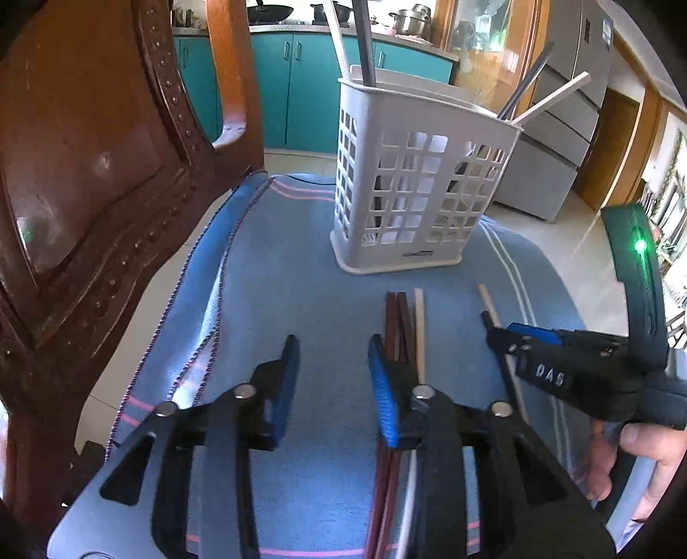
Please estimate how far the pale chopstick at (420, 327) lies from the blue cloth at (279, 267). Approx. 127 mm.
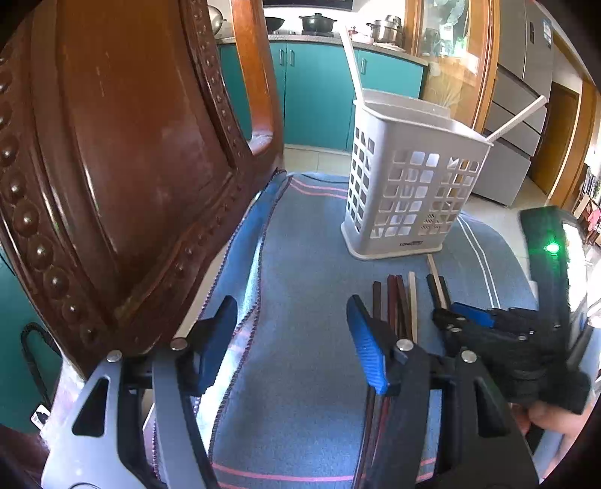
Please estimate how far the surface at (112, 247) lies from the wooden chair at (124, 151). Approx. 47 mm.
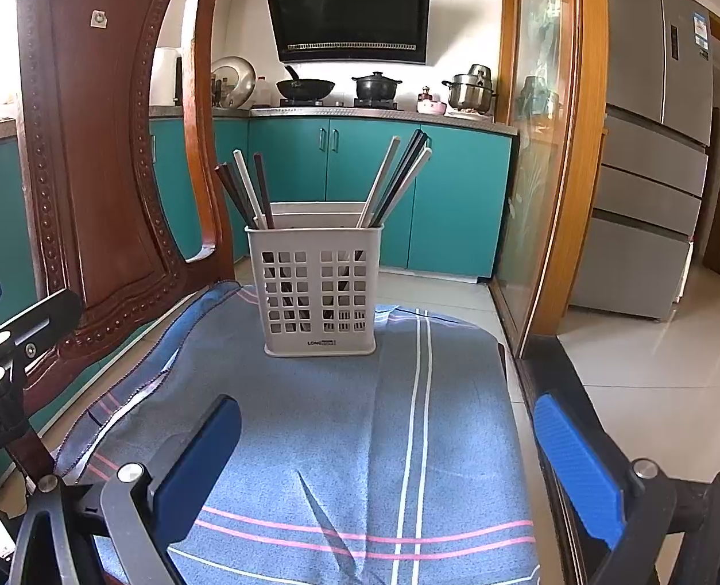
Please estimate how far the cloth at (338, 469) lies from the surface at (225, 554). Approx. 119 mm.
